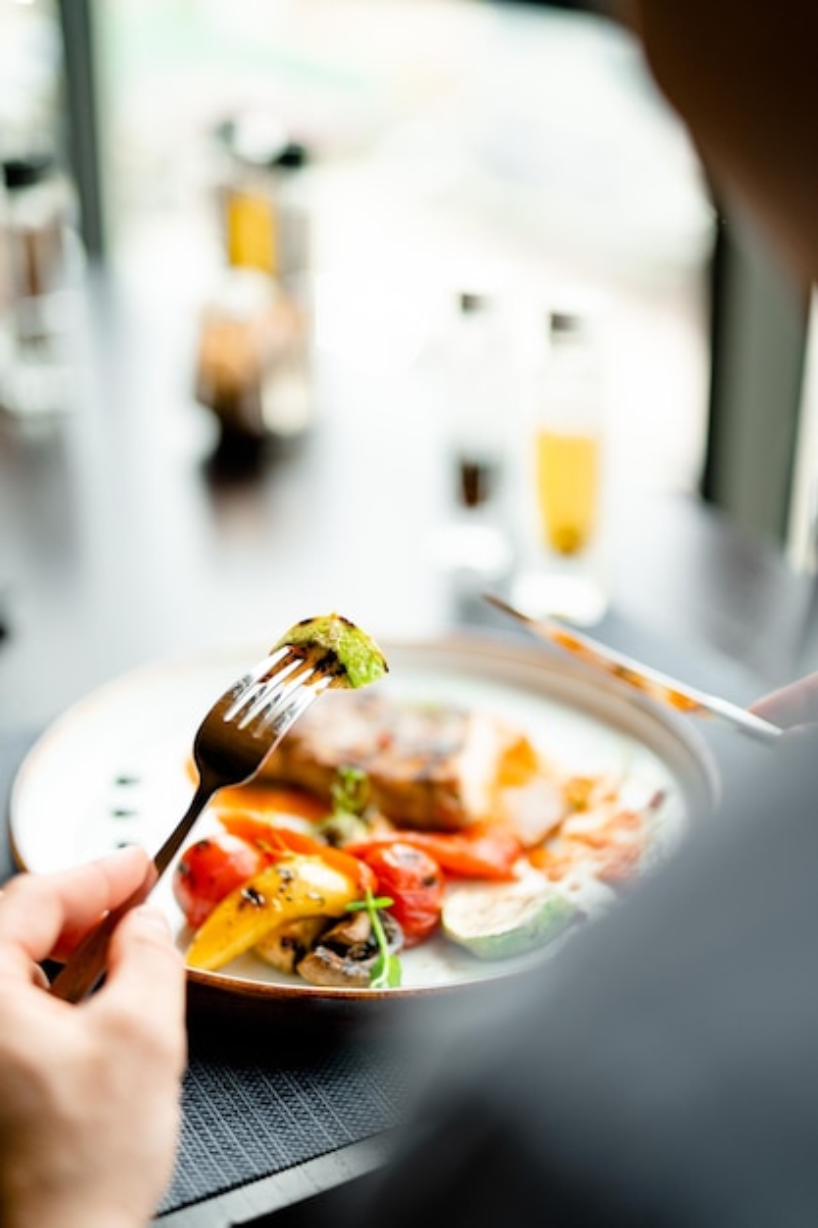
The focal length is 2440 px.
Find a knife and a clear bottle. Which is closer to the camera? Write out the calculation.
Knife: pixel (640, 675), depth ≈ 96.7 cm
Clear bottle: pixel (565, 475), depth ≈ 114.3 cm
Depths: 96.7 < 114.3
Closer to the camera: knife
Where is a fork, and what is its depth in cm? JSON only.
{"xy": [216, 771], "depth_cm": 81.2}
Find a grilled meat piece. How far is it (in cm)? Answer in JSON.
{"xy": [399, 756], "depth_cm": 95.7}
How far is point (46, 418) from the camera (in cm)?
138.8
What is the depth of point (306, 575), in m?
1.19
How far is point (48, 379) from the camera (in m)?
1.41
